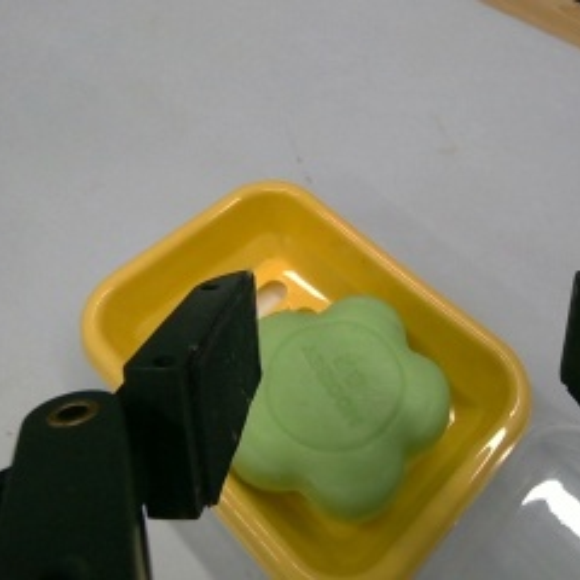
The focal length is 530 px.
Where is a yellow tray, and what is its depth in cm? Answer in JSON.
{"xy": [269, 233], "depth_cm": 20.6}
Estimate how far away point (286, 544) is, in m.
0.132
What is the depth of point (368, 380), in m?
0.145
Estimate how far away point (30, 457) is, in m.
0.058
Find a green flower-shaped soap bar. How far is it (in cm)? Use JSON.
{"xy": [351, 402], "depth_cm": 14.2}
